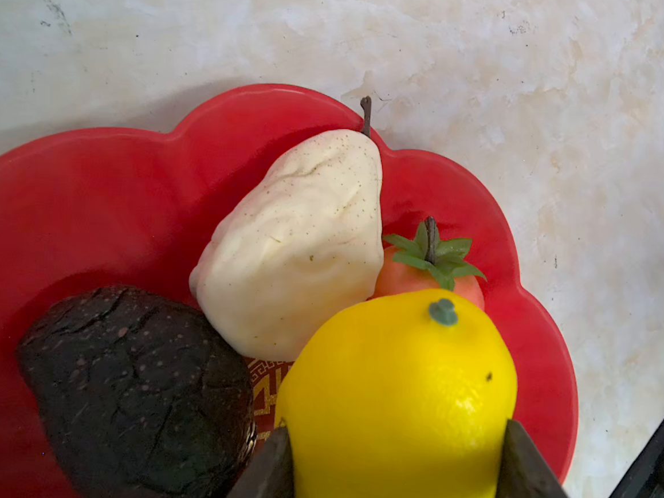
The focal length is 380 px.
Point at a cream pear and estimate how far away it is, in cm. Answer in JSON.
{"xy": [303, 242], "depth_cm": 13.0}
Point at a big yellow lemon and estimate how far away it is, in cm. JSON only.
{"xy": [399, 408], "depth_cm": 7.9}
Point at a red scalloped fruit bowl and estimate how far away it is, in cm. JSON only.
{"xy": [42, 213], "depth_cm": 12.5}
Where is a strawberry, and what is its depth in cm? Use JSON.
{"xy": [428, 273], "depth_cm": 16.0}
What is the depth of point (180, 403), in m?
0.117
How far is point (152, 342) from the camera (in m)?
0.120
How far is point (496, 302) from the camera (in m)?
0.192
